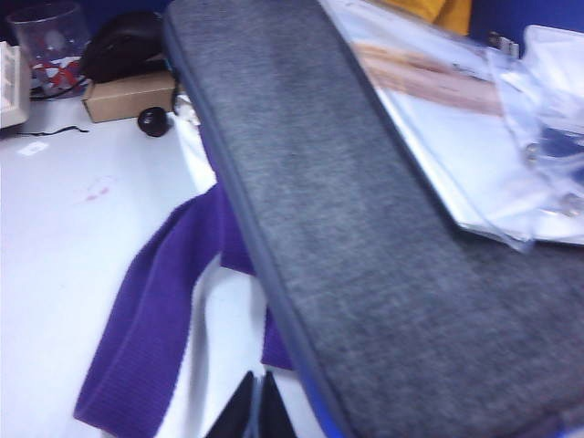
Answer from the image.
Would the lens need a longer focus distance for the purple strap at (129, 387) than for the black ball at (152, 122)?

No

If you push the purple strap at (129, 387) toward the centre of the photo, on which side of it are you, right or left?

Left

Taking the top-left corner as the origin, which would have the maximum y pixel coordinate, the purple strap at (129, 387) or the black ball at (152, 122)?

The purple strap

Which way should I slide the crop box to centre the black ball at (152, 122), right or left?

Left

